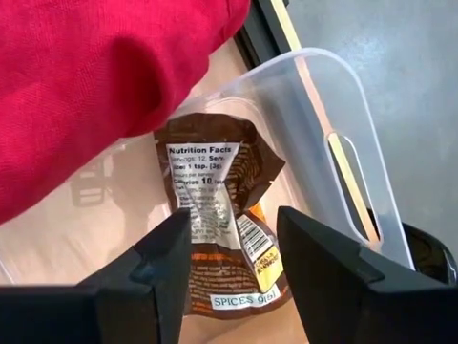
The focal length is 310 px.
Would a robot that picked up the red cloth seen at x=40, y=86 and carried it to the brown packet seen at x=217, y=220 need to move it farther from the camera or closer to the camera?
farther
Compared with the red cloth seen at x=40, y=86, is the brown packet seen at x=217, y=220 down or up in the picture?
down
Consider the brown packet seen at x=217, y=220. Is the red cloth seen at x=40, y=86 to its right or its left in the image?
left
